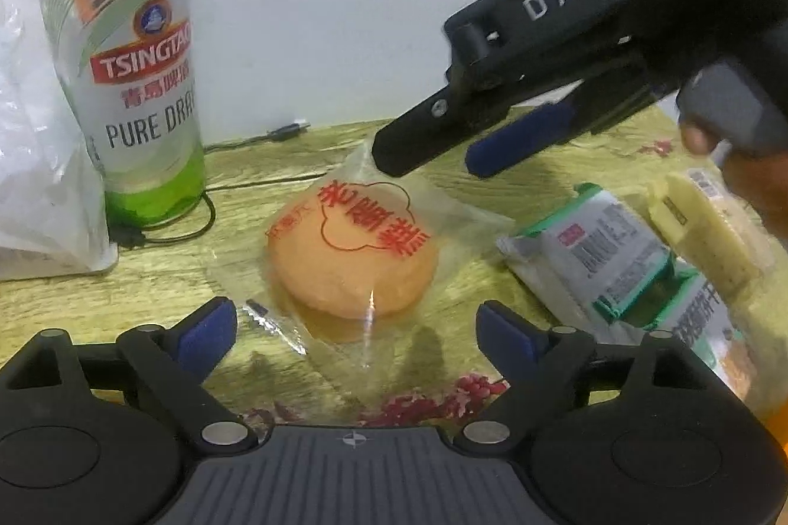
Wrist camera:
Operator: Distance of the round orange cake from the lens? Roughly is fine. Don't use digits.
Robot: seventeen centimetres
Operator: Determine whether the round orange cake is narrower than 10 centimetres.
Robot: yes
